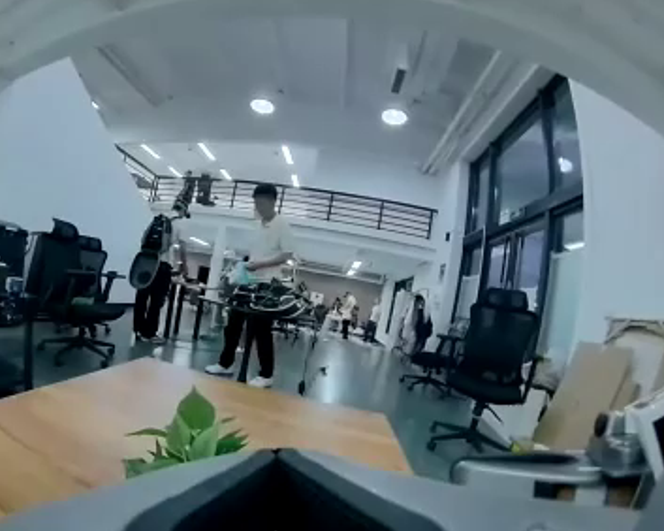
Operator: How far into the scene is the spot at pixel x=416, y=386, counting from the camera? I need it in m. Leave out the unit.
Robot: 3.52
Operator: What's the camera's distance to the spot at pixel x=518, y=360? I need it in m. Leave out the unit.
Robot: 1.89
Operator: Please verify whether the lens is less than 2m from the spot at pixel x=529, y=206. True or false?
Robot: false
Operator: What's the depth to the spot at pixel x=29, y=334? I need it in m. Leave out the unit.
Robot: 1.03
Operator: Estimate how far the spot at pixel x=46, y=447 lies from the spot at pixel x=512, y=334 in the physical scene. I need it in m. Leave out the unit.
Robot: 2.54
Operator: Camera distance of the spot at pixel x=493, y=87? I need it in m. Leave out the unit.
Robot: 4.25
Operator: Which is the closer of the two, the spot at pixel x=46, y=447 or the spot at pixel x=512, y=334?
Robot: spot at pixel x=46, y=447
